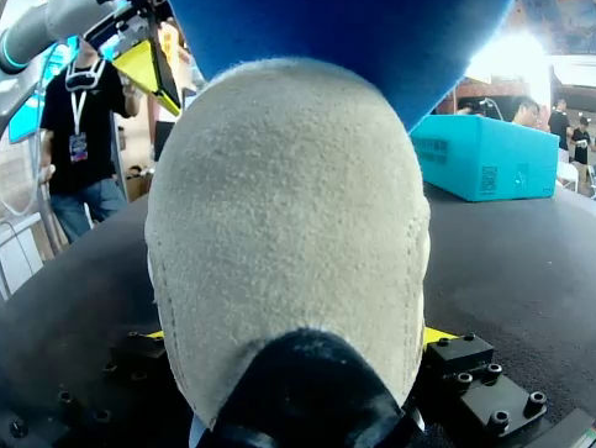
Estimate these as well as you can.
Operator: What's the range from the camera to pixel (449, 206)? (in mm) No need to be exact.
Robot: 341
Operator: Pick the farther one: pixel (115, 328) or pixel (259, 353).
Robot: pixel (115, 328)
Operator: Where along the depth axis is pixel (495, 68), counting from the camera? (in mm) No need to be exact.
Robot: 3676
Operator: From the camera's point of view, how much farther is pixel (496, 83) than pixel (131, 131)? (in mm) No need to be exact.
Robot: 589
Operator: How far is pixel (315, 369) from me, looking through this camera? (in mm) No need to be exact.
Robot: 45
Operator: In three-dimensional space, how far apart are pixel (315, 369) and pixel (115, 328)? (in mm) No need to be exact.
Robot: 171
